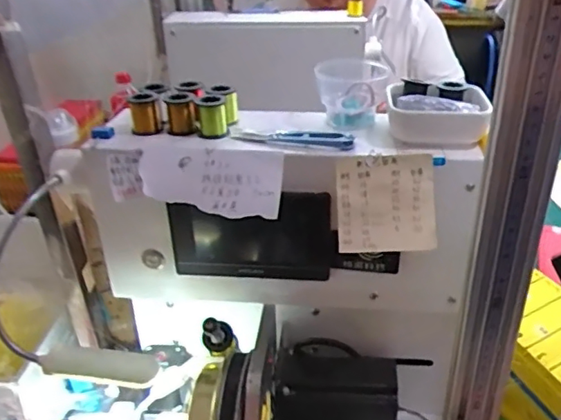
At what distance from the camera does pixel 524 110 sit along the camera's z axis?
30.9 cm

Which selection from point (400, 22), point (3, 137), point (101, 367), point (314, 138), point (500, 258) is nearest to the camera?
point (500, 258)

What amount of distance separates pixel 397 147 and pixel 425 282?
0.128 meters

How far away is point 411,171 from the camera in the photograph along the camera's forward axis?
16.68 inches

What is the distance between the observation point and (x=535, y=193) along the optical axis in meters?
0.330

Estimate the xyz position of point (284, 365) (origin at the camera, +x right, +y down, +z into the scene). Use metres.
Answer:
(0.004, 0.155, 0.537)

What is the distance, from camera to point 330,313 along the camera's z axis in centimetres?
56.7

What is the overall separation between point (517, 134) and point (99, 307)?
51.5 cm

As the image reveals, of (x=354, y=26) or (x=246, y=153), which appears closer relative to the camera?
(x=246, y=153)

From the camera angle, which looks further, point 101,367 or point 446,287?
point 446,287

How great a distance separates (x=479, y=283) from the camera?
0.375m

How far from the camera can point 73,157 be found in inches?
18.65

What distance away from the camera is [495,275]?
36.4 centimetres

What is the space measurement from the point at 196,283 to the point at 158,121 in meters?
0.152

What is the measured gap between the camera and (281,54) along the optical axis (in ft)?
3.701

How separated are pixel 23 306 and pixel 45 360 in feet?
1.156

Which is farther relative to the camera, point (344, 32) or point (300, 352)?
point (344, 32)

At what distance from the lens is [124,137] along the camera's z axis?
0.473 meters

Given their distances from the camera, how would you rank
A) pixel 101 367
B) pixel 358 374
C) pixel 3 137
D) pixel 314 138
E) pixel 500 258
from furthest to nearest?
pixel 3 137 > pixel 358 374 > pixel 314 138 > pixel 101 367 > pixel 500 258

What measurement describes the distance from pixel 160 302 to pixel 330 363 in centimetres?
18.8

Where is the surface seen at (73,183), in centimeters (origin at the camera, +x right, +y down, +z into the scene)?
(-18.1, -2.3, 48.2)

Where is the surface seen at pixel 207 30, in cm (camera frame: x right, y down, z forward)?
(-14.4, -35.4, 107.1)

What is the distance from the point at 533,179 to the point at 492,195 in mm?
27
